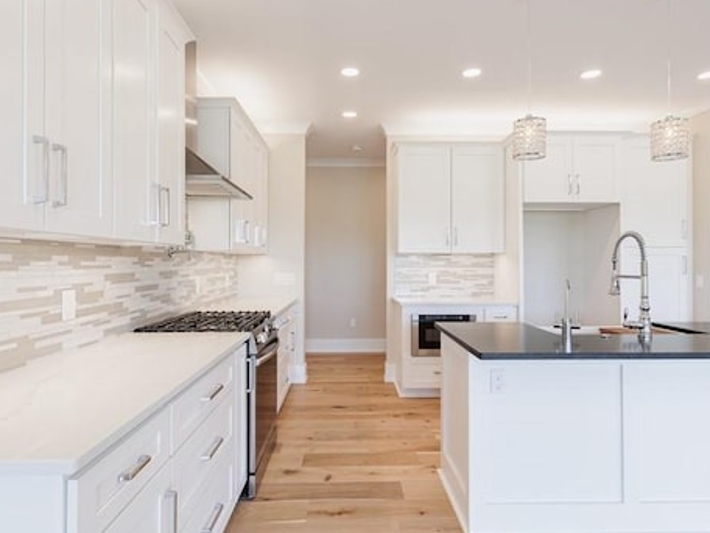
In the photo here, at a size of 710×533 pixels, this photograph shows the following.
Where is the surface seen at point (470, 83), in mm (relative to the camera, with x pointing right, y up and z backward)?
(927, 1462, -3658)

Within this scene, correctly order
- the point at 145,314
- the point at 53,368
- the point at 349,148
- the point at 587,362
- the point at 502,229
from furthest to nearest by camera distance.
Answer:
the point at 349,148, the point at 502,229, the point at 145,314, the point at 587,362, the point at 53,368

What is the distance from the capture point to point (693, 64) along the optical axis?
329cm

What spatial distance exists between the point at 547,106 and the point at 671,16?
1.59 metres

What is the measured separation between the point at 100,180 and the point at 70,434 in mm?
874

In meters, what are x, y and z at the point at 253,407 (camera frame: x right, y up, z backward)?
(-0.52, -0.72, -2.37)

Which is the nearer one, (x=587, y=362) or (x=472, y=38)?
(x=587, y=362)

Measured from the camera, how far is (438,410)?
3.90 meters

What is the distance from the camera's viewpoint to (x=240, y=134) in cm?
344

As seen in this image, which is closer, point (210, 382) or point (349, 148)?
point (210, 382)

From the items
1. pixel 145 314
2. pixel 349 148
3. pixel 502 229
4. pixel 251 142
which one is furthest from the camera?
pixel 349 148

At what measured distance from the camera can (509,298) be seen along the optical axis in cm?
434

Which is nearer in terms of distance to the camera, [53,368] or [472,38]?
[53,368]

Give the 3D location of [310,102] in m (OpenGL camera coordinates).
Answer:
(-0.39, 1.45, -4.05)

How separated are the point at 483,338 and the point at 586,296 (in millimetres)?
3116

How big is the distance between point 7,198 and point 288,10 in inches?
79.2

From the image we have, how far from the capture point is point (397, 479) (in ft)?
8.79

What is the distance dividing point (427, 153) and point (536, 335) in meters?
2.67

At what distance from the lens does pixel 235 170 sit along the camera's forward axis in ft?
10.9

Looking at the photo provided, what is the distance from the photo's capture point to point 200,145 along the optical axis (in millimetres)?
3226

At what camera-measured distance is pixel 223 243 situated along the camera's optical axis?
10.6 ft

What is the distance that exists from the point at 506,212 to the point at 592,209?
0.98m

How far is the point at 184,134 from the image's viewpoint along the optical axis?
7.67ft
